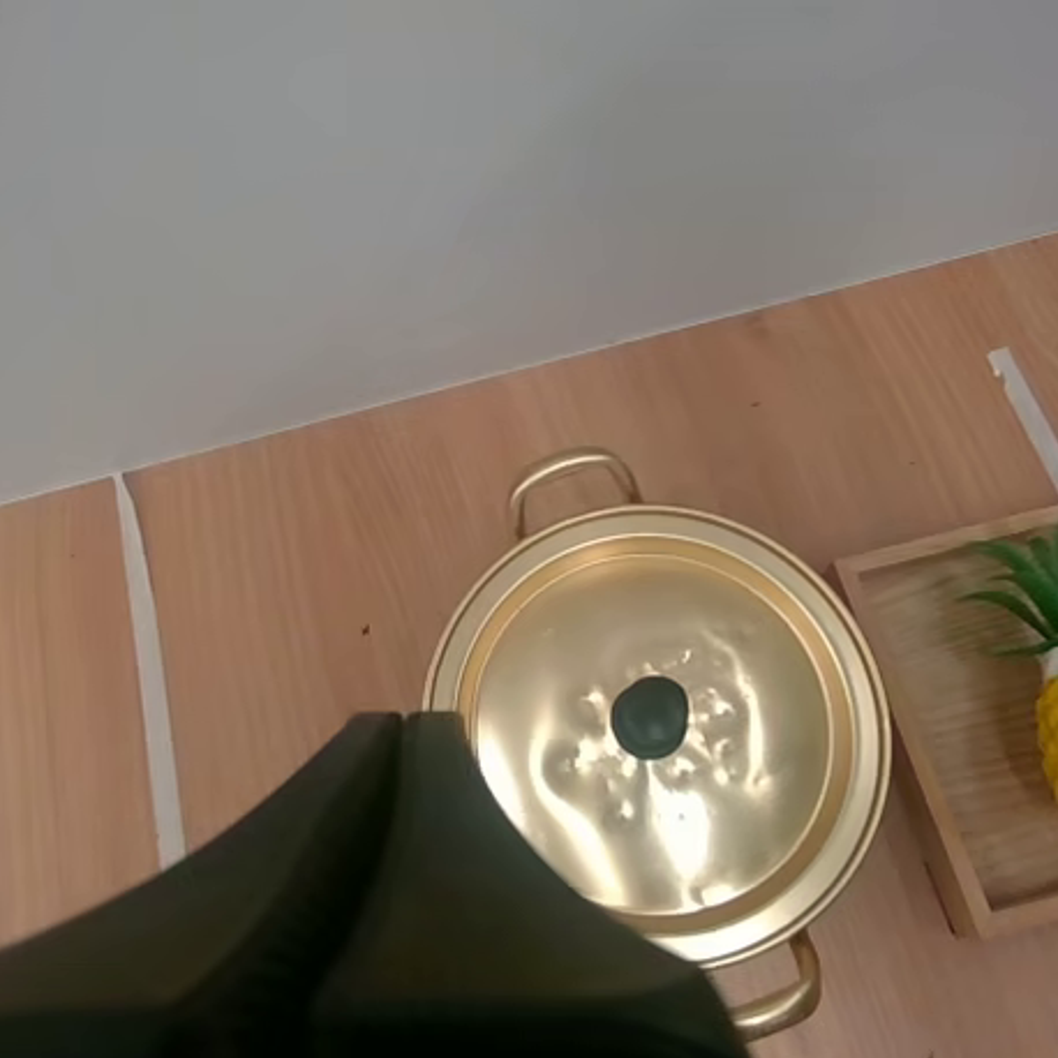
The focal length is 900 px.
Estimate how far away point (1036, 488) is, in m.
0.43
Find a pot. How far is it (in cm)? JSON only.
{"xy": [668, 728], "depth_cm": 30.6}
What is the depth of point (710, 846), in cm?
31.6
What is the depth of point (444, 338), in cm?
43.2
